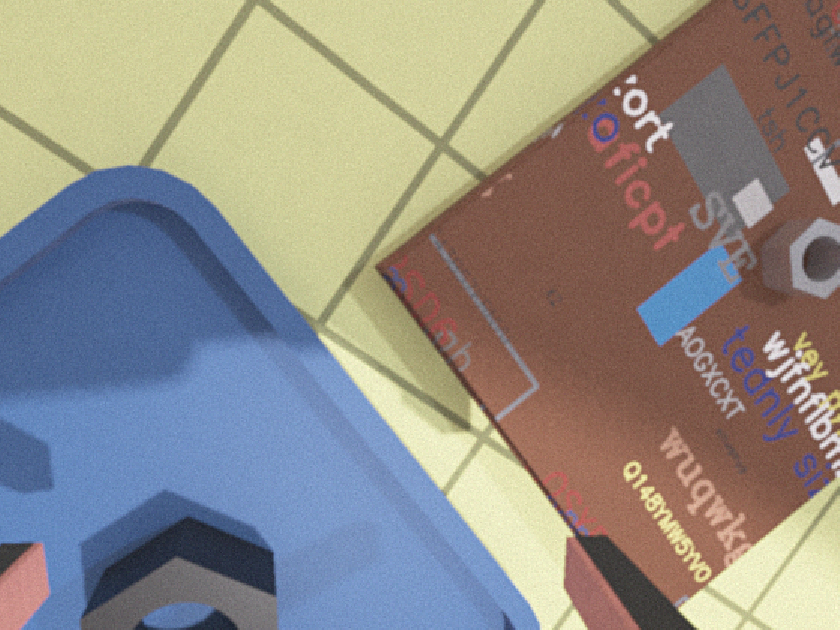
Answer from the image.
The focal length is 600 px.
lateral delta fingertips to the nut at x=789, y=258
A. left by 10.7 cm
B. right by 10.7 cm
B.
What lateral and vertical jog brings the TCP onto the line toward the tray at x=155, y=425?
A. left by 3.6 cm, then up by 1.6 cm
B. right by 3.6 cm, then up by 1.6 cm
A.
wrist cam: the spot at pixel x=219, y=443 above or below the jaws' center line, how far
up by 1.1 cm
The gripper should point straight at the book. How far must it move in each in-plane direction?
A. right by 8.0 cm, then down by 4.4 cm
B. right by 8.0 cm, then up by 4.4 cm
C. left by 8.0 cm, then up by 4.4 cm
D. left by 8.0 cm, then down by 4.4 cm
B.
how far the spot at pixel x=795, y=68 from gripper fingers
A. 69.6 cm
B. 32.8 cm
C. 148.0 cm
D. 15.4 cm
D.
